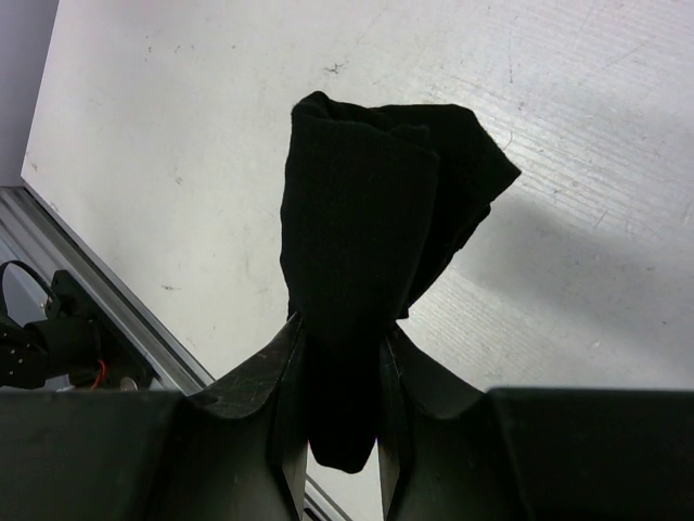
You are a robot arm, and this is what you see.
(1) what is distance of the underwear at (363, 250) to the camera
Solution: 4.3 inches
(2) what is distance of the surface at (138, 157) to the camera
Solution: 17.2 inches
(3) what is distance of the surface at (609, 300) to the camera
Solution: 9.2 inches
